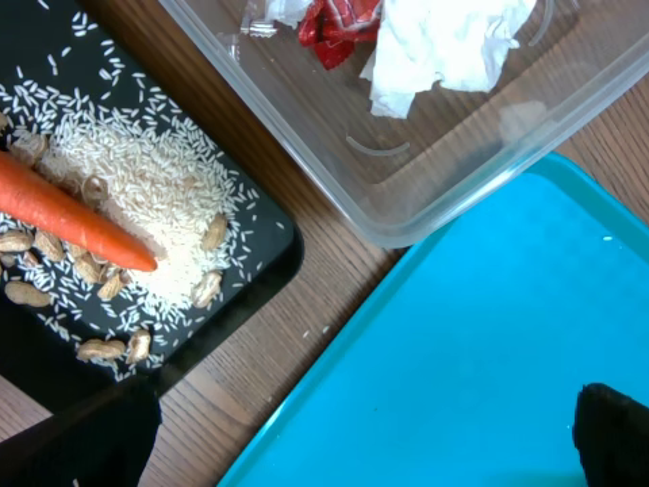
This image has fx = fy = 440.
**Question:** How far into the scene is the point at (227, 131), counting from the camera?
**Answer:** It's 27.0 centimetres away.

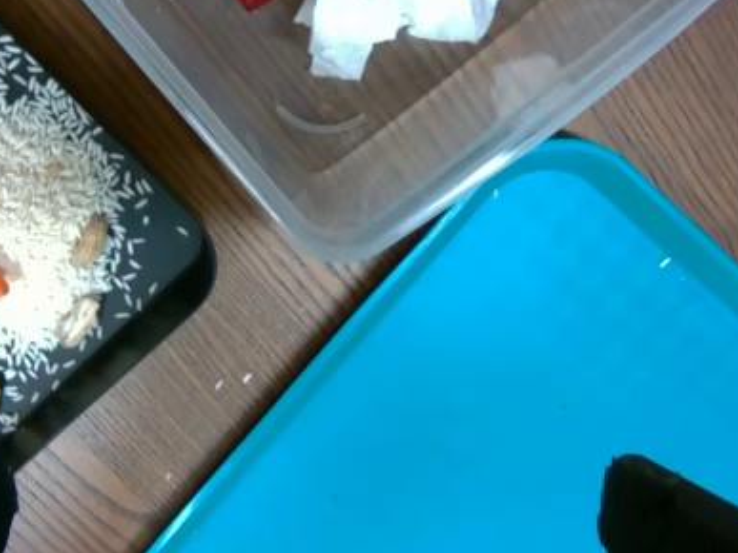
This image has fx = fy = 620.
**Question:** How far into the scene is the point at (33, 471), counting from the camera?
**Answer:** It's 29.2 centimetres away.

